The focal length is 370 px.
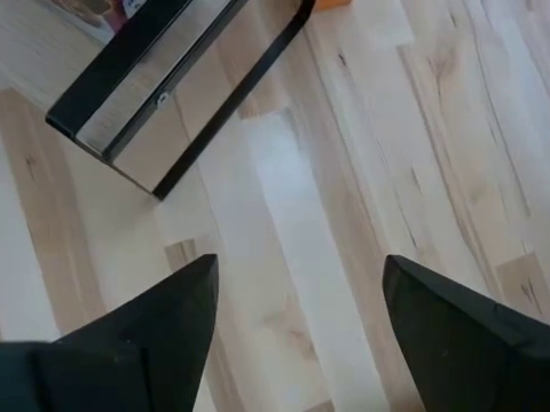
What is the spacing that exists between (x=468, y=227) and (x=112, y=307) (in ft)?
0.993

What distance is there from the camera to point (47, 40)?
148mm

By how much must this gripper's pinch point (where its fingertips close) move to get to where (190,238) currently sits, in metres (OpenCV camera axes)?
(-0.075, 0.006, 0.182)

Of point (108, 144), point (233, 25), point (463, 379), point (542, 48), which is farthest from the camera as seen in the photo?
point (542, 48)

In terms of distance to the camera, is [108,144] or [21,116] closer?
[108,144]

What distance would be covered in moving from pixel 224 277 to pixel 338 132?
0.155m

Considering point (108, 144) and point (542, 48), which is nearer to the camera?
point (108, 144)

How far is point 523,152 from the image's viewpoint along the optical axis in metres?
0.346

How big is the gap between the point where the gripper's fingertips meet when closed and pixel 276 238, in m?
0.194

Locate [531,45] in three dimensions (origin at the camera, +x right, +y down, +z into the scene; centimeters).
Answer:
(24.6, -15.5, 35.9)

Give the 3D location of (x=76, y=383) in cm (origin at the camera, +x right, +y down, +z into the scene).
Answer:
(-2.1, 1.9, 3.9)

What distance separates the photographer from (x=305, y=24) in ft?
1.070

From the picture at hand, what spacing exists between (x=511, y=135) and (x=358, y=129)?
0.149 metres

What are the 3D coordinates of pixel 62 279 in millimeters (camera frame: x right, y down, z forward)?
(-158, 55, 272)

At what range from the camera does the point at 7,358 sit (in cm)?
3.3

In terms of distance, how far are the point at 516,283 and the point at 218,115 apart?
0.299m

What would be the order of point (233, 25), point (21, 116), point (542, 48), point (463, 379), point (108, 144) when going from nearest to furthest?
point (463, 379)
point (108, 144)
point (21, 116)
point (233, 25)
point (542, 48)

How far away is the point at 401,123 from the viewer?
0.331 metres

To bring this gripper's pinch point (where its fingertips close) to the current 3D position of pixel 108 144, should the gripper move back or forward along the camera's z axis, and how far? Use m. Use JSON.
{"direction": "forward", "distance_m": 0.030}

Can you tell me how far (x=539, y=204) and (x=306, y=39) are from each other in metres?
0.259

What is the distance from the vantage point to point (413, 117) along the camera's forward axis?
1.094 ft

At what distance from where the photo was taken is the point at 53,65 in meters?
0.147

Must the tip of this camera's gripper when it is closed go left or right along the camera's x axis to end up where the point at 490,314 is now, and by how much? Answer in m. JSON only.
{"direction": "right", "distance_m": 0.032}

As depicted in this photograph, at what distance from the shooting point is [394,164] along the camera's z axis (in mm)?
326

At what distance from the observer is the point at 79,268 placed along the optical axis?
0.901 feet

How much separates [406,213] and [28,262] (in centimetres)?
30.2
